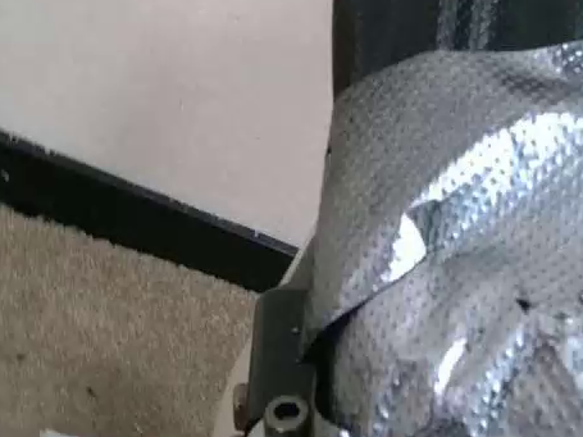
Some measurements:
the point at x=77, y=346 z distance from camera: 49.8 cm.
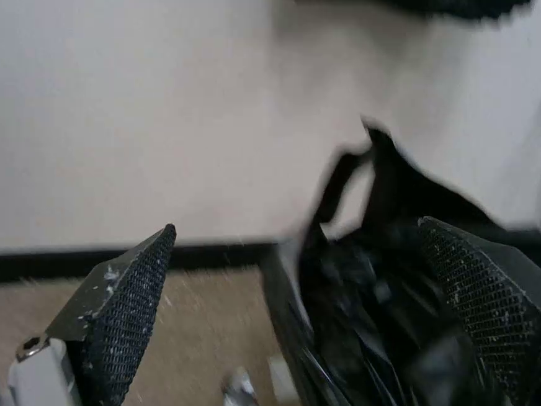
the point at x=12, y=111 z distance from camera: 39.7 cm.
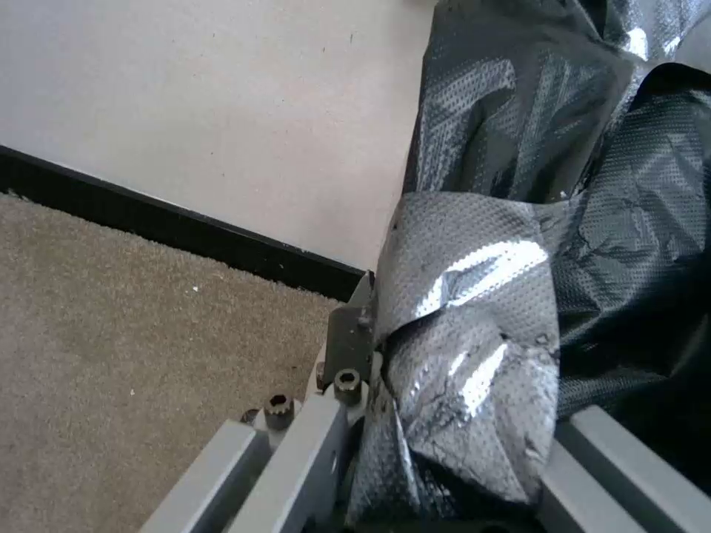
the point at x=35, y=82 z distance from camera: 39.0 cm.
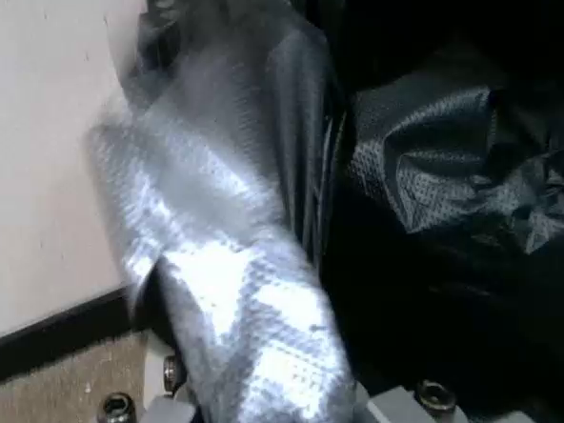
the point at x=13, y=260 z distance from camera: 47.3 cm.
